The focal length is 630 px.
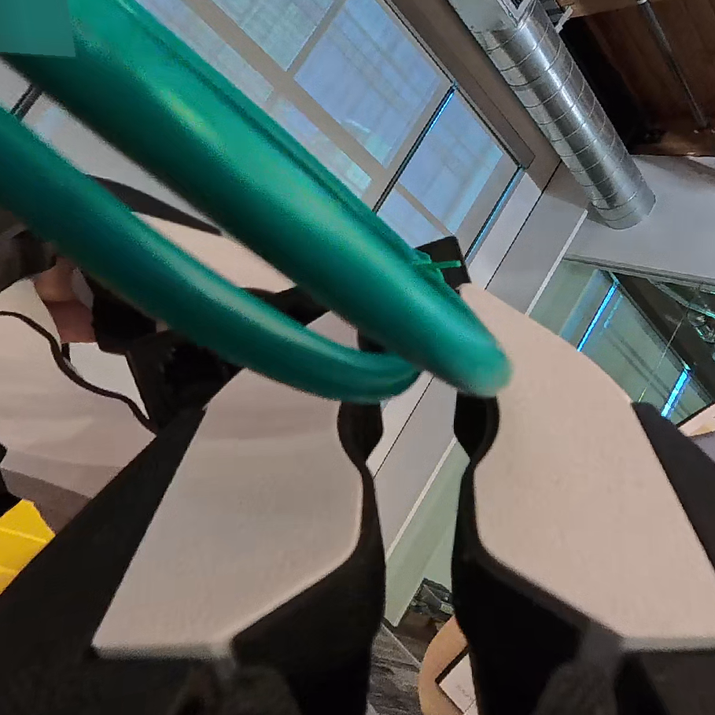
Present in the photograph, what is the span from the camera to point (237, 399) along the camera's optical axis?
0.100 meters

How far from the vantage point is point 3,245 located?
0.611 feet

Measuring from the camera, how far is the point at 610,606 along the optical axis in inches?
2.58

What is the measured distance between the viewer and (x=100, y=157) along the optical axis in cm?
274.2

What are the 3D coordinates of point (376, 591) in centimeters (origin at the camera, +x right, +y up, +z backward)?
(0.3, -2.9, -7.9)

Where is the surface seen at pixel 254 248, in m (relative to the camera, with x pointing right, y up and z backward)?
(-0.009, 0.010, -0.059)

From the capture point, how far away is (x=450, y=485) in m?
3.808

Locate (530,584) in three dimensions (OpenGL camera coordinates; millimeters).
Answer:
(19, -25, -68)

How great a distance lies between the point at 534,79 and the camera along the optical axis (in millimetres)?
2859

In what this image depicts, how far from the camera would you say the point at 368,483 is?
8.5 cm

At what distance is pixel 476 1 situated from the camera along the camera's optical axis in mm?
2553

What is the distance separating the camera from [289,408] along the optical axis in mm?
97
